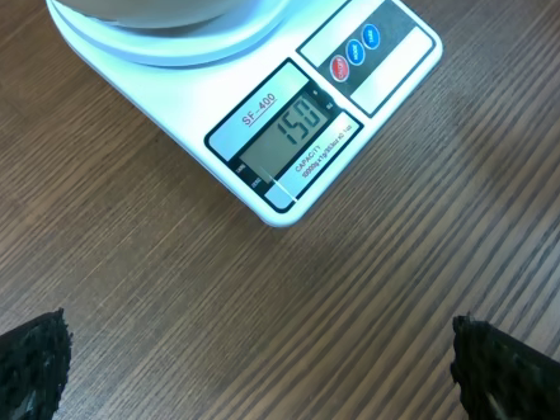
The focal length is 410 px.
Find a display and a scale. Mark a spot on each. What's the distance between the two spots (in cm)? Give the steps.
Display: at (296, 126), depth ≈ 21.5 cm
Scale: at (273, 84), depth ≈ 21.7 cm
Offset in the image plane ≈ 2.5 cm
Depth offset = 21.7 - 21.5 = 0.2 cm
Straight-line distance = sqrt(offset in the image plane^2 + depth offset^2) = sqrt(2.5^2 + 0.2^2) = 2.5 cm
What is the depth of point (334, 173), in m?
0.212
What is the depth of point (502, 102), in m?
0.250
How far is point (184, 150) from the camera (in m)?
0.227
